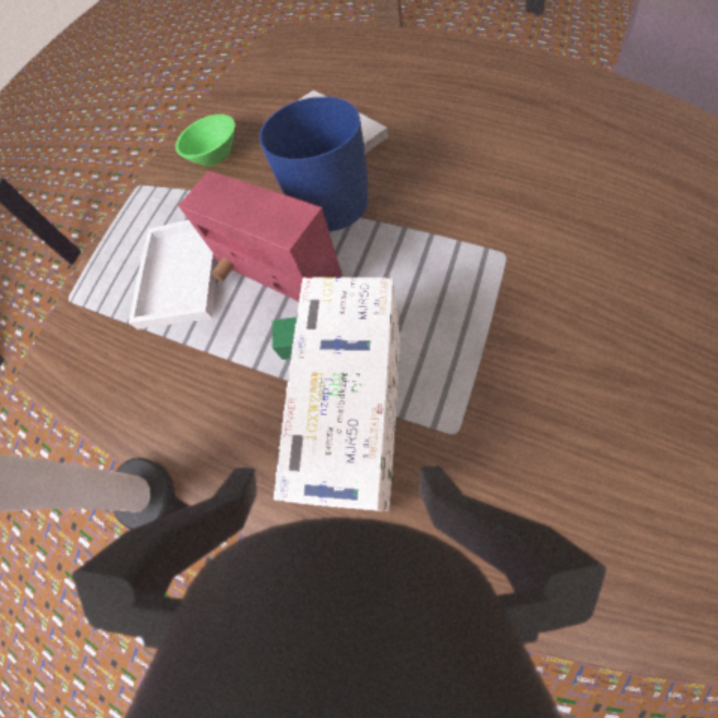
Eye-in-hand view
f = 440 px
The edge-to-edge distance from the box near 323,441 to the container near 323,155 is 5.9 in.
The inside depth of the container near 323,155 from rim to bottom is 5.3 in.
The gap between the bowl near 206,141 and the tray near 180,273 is 4.5 in.
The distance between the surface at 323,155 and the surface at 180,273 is 10.9 in.
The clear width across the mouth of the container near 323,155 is 4.6 in.
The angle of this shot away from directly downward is 22°.
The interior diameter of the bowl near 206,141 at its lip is 3.9 in.
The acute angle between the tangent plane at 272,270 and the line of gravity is 1°.
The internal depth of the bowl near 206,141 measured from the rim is 1.6 in.
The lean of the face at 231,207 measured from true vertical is 90°.
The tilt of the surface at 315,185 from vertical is 2°.
